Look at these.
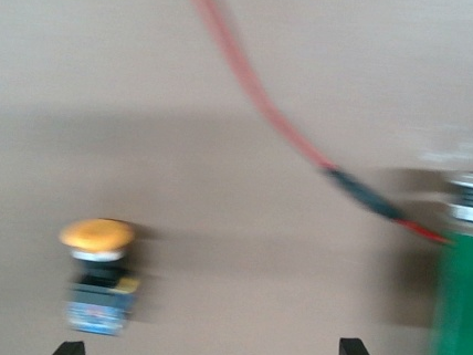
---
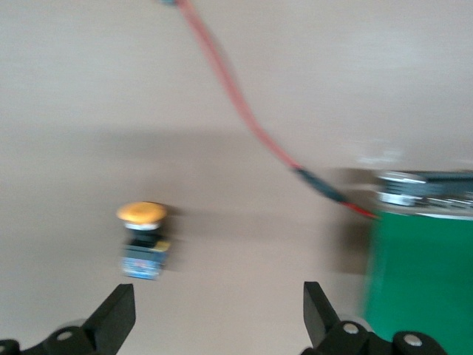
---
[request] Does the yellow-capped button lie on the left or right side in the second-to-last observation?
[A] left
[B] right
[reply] A
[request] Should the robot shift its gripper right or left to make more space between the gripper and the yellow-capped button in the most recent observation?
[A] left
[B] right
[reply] B
